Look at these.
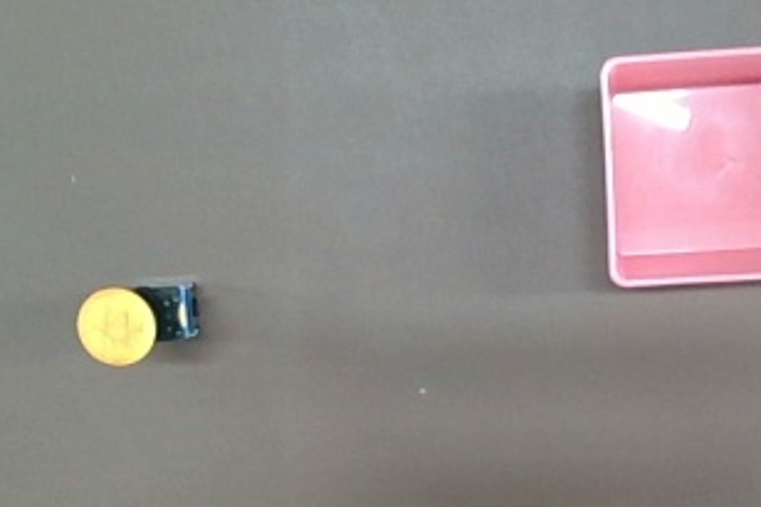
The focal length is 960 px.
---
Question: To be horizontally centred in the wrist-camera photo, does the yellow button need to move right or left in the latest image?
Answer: Right

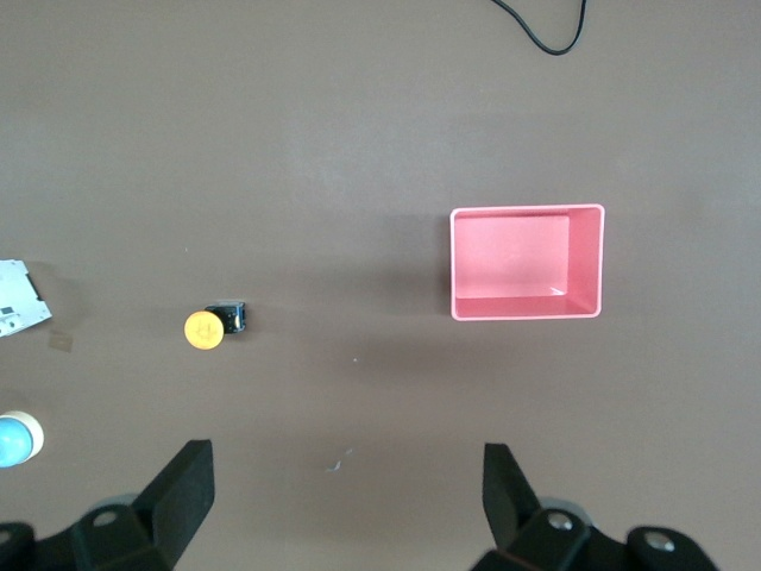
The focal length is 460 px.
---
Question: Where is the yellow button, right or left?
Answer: Left

